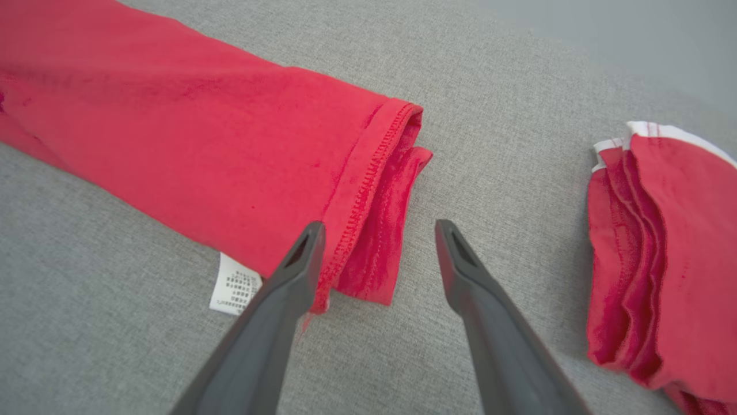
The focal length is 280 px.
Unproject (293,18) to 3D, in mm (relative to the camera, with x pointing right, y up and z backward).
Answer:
(-62, 156, -233)

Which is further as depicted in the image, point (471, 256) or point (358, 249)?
point (358, 249)

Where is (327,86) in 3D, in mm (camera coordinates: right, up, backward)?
(-24, 71, -168)

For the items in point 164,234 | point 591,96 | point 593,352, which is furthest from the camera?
point 591,96

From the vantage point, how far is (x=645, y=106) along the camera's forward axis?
24.5 cm

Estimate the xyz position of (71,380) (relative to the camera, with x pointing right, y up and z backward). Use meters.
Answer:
(-0.144, -0.085, -0.128)

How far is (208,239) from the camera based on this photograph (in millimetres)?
144

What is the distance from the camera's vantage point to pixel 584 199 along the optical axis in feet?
0.609

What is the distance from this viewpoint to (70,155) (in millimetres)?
154

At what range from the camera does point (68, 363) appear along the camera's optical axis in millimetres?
130

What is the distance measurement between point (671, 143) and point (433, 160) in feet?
0.467

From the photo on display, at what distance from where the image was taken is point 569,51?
10.80 inches

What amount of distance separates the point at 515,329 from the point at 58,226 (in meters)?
0.225

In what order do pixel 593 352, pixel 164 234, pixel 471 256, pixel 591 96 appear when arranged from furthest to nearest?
1. pixel 591 96
2. pixel 164 234
3. pixel 593 352
4. pixel 471 256

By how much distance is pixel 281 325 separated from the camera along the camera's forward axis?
0.071 meters

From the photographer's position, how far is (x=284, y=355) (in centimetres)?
7.2

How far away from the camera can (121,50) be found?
0.177 m

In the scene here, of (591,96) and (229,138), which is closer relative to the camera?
(229,138)

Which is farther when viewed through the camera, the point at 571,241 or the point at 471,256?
the point at 571,241

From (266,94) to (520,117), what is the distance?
18.0 centimetres

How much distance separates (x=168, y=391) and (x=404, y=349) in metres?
0.114

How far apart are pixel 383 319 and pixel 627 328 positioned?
0.113m

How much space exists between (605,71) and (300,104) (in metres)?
0.293
